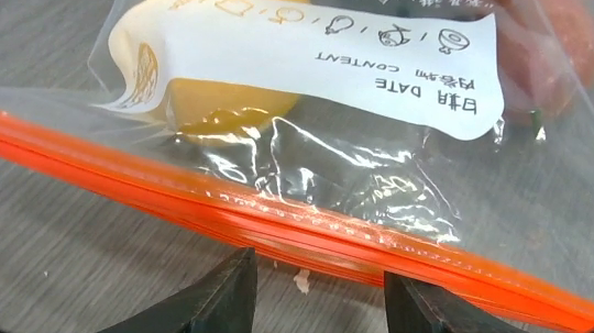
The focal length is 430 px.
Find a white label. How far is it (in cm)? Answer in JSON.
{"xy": [415, 70], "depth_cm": 12.2}
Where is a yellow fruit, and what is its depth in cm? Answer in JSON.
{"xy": [211, 111], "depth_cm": 11.5}
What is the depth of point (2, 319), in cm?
14.9
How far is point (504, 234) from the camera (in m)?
0.19
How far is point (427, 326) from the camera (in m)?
0.09
